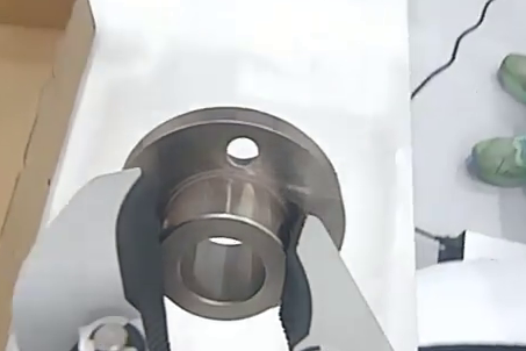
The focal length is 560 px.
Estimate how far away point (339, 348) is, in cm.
9.6
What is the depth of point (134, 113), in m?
0.47
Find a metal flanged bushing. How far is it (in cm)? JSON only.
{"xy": [238, 178], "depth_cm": 12.2}
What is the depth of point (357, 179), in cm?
45.4
